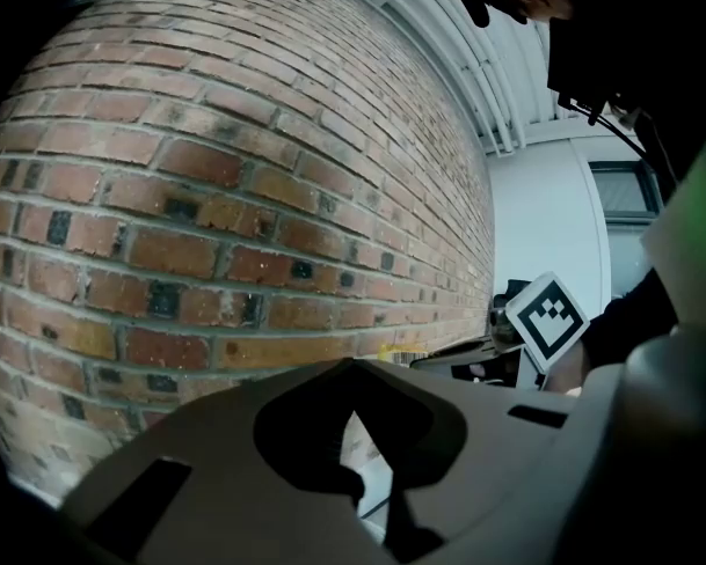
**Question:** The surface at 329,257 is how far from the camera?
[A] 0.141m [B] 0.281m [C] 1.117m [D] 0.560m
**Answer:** [B]

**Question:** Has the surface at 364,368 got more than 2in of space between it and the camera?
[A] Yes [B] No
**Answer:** [A]

